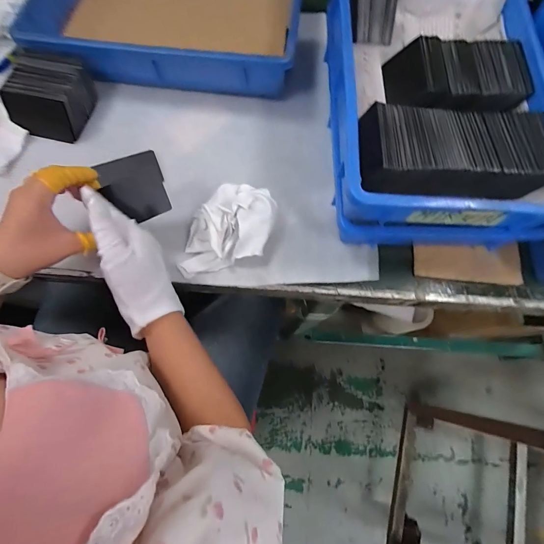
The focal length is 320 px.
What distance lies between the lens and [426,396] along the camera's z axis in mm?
1063

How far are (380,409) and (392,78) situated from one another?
0.981 meters

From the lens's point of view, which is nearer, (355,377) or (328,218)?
(328,218)

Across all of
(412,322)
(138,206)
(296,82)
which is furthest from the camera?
(412,322)

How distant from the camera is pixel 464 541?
941mm

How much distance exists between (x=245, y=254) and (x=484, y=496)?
118.6 centimetres

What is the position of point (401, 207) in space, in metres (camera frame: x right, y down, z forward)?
(0.120, -0.060, 0.296)

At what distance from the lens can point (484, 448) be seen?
3.379 ft

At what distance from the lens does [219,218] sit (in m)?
0.375

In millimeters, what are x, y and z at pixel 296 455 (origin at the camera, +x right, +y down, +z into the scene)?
(76, 575, 1002)

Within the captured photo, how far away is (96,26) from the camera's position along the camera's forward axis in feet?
1.797

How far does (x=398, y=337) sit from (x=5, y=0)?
3.549 feet

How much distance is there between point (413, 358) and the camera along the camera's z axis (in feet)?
3.587

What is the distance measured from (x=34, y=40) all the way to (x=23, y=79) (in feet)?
0.163

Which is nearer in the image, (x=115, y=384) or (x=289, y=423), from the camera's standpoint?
(x=115, y=384)

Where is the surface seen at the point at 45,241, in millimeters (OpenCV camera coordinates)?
(-216, -29, 304)

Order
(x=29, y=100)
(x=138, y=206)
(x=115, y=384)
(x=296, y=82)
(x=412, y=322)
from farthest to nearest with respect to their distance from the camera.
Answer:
(x=412, y=322), (x=296, y=82), (x=29, y=100), (x=138, y=206), (x=115, y=384)

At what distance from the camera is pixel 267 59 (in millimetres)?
390

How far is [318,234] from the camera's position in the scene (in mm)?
419

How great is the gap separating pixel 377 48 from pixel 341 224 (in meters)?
0.269

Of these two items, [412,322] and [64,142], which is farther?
[412,322]

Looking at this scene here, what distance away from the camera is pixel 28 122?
0.413 metres

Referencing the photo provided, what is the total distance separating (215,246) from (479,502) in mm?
1189
